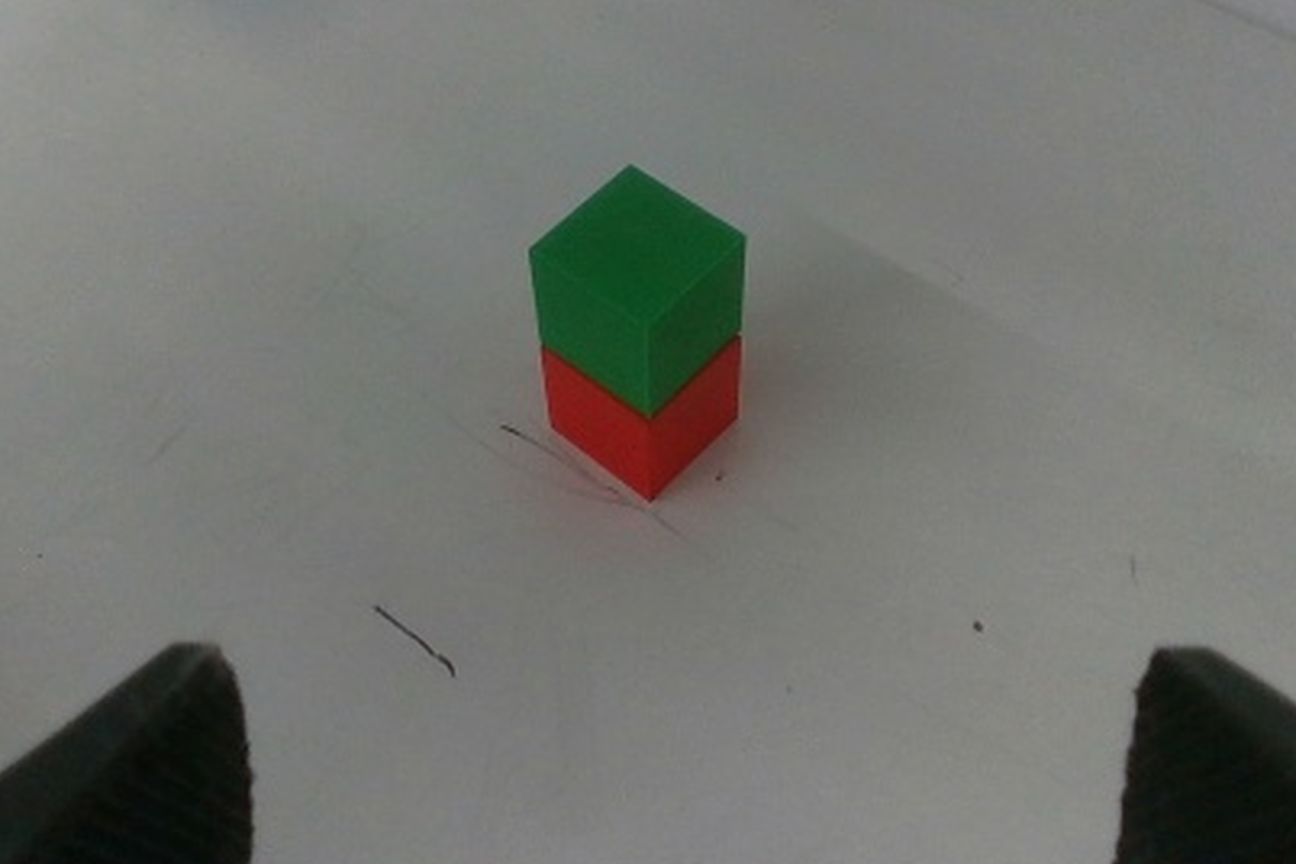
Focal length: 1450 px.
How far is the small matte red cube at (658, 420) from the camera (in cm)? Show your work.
Real span ≈ 6.7 cm
Opposite edges: (552, 426), (735, 416)
Span in pixels = √((735 − 552)² + (426 − 416)²) = 183 px
Depth = focal length × real span ÷ span in pixels = 1450 × 6.7 ÷ 183 = 53.1 cm
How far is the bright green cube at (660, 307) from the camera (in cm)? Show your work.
Real span ≈ 6.6 cm
Opposite edges: (571, 218), (710, 357)
Span in pixels = √((710 − 571)² + (357 − 218)²) = 197 px
Depth = focal length × real span ÷ span in pixels = 1450 × 6.6 ÷ 197 = 48.6 cm
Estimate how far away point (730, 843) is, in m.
0.449
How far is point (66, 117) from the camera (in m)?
0.665
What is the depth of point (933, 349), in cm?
56.1
